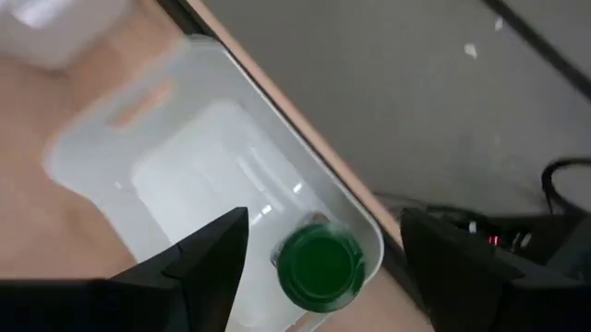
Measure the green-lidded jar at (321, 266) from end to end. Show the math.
True size ≈ 4.4 cm
Edges: (290, 236), (353, 298)
Size in the image = √((353 − 290)² + (298 − 236)²) = 88 px
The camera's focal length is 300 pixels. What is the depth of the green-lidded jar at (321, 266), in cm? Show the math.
Depth = focal length × true size / size in the image = 300 × 4.4 / 88 = 15.0 cm
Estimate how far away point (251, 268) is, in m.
0.254
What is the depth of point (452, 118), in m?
1.128
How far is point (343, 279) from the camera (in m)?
0.148
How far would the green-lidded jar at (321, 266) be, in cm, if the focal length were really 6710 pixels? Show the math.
Depth = focal length × true size / size in the image = 6710 × 4.4 / 88 = 335.5 cm
